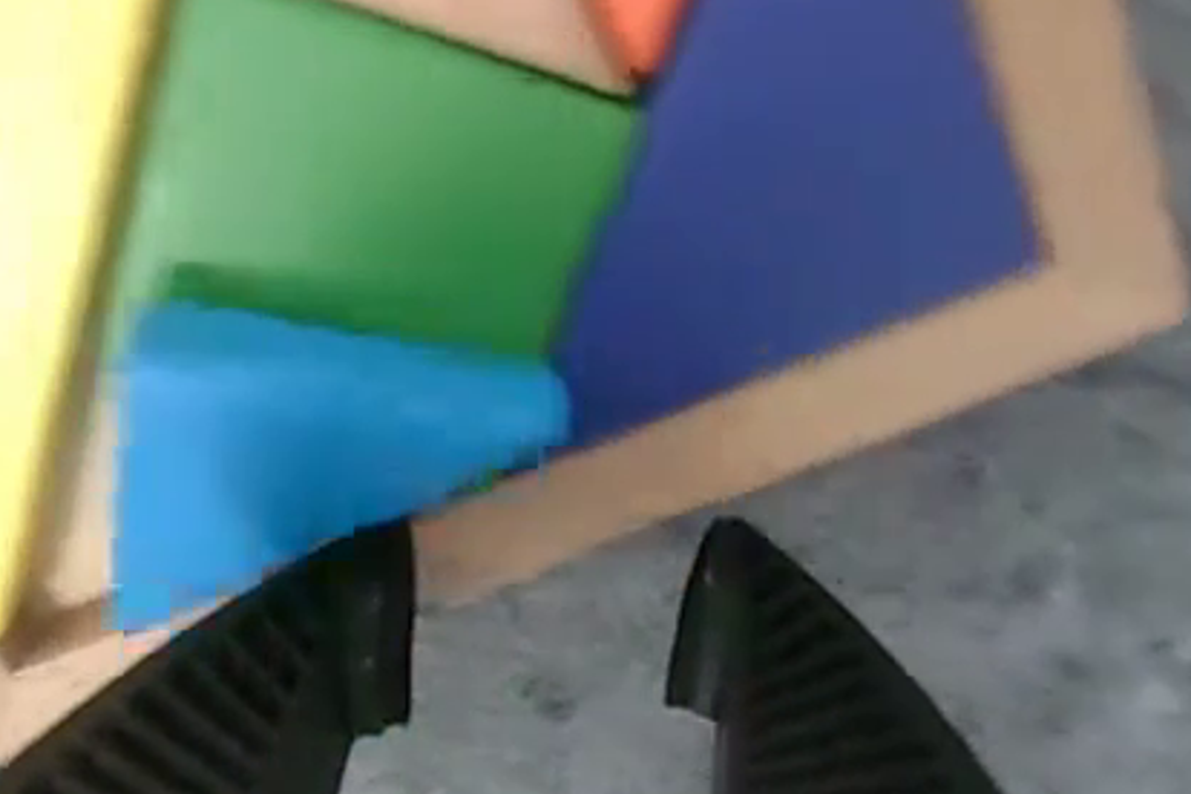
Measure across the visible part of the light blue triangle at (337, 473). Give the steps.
True size ≈ 3.2 cm
Endpoints: (120, 464), (485, 480)
Size in pixels = √((485 − 120)² + (480 − 464)²) = 365 px
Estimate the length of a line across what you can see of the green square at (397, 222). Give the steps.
True size ≈ 3.7 cm
Endpoints: (137, 152), (576, 271)
Size in pixels = √((576 − 137)² + (271 − 152)²) = 455 px
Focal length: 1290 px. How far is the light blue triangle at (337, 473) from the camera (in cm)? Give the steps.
Distance from the camera = focal length × true size ÷ size in pixels = 1290 × 3.2 ÷ 365 = 11.3 cm
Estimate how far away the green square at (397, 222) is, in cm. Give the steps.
Distance from the camera = focal length × true size ÷ size in pixels = 1290 × 3.7 ÷ 455 = 10.5 cm
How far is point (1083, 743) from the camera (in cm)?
13.4
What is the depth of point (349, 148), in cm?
10.4
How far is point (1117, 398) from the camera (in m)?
0.117
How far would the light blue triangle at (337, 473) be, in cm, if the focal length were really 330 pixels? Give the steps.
Distance from the camera = focal length × true size ÷ size in pixels = 330 × 3.2 ÷ 365 = 2.9 cm
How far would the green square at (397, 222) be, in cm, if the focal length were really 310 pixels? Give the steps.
Distance from the camera = focal length × true size ÷ size in pixels = 310 × 3.7 ÷ 455 = 2.5 cm
